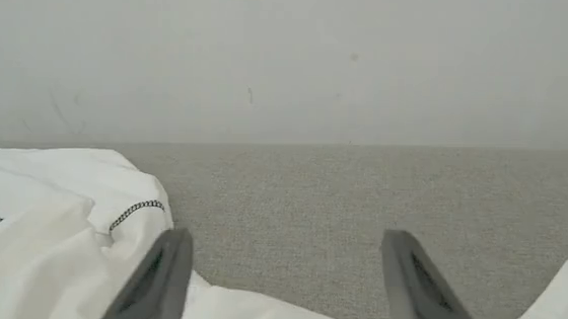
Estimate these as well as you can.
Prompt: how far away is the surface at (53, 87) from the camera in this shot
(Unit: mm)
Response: 666 mm.

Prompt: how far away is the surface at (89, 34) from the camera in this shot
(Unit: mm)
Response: 620 mm.

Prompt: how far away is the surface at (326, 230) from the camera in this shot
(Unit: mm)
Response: 342 mm.

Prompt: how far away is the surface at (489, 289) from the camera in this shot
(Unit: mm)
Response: 285 mm.

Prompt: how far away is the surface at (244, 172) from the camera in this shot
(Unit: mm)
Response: 428 mm.

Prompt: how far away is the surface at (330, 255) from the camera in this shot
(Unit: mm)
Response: 318 mm.

